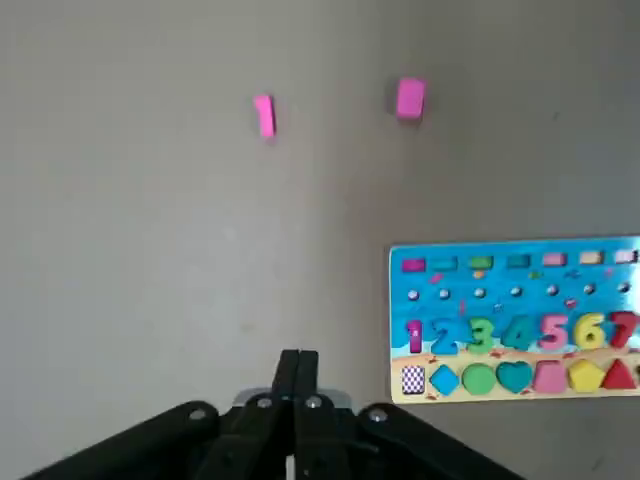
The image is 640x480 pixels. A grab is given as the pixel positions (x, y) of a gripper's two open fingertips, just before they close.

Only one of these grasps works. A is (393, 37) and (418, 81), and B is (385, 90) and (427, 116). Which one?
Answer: B

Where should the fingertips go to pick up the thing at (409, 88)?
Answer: [[385, 100], [432, 101]]

